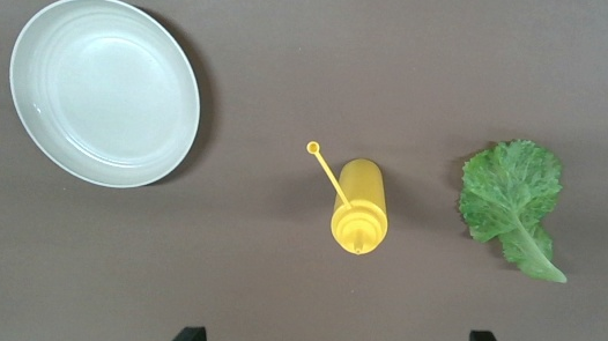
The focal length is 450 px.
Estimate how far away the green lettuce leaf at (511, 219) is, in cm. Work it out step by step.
True size ≈ 13.6 cm
Edge pixels: (508, 144), (513, 262)
Size in the image = sqrt((513 - 508)^2 + (262 - 144)^2) = 118 px
Distance = focal length * true size / size in the image = 450 * 13.6 / 118 = 51.9 cm
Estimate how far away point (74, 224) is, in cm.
53.6
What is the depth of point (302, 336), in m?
0.58
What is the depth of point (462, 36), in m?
0.46
